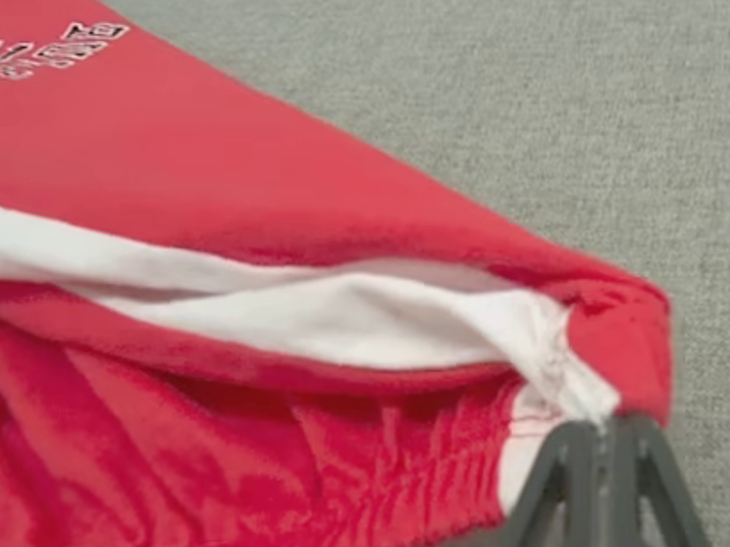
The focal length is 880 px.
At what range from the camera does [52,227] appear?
0.165 m

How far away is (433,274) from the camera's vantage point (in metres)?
0.132

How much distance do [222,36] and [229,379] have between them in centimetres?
18.5

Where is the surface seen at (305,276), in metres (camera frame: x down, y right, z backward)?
(0.001, -0.008, -0.143)

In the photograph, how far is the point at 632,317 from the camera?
0.115 meters

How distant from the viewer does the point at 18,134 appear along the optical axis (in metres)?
0.213

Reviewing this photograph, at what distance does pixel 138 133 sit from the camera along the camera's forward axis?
205mm

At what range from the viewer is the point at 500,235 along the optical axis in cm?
12.8

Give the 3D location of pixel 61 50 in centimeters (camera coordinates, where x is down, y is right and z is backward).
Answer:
(-5.9, -8.0, -27.1)

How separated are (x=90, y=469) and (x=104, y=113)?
0.097 m

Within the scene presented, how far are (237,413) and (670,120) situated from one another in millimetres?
125

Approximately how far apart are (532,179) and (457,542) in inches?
3.70

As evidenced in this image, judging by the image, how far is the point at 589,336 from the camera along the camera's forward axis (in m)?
0.113

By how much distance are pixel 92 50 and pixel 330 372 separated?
166mm

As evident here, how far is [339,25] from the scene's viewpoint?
293 mm

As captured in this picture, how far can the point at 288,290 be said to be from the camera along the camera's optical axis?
142 mm

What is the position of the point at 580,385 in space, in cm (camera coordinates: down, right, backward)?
(1.4, 2.7, -10.8)

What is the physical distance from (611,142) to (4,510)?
0.145 m
